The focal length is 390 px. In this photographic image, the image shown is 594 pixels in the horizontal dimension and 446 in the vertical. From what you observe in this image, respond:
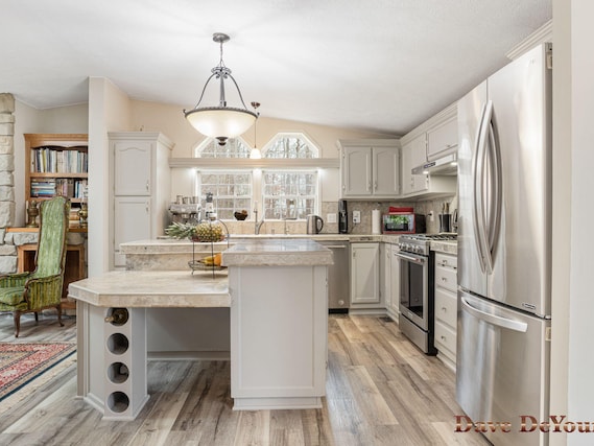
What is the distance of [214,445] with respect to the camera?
1928 mm

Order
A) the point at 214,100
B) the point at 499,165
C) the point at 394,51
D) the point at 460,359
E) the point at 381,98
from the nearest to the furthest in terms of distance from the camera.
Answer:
the point at 499,165, the point at 460,359, the point at 394,51, the point at 381,98, the point at 214,100

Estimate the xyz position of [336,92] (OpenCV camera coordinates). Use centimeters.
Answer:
(42, -138, 414)

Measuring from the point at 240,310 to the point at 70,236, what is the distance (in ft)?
11.8

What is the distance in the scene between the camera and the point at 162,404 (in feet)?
7.79

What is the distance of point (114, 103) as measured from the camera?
4.80 m

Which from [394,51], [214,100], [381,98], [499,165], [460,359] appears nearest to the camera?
[499,165]

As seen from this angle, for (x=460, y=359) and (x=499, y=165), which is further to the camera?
(x=460, y=359)

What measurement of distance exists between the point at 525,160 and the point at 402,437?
148 centimetres

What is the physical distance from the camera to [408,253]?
3763mm

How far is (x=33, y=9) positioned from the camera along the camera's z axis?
307 cm

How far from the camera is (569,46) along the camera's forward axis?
134 centimetres

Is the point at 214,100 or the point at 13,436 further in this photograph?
the point at 214,100

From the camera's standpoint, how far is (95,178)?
4.52 meters

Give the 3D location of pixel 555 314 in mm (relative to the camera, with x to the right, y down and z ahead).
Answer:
(948, 337, 1441)

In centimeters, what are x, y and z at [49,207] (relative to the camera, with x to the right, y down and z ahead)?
(-279, -18, 440)

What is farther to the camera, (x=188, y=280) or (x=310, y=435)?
(x=188, y=280)

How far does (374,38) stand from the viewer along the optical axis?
286 cm

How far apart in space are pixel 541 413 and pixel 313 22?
2.66 m

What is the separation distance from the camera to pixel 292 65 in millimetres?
3631

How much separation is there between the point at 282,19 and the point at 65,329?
3746 millimetres

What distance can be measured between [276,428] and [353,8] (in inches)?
101

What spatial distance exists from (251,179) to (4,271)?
323 cm
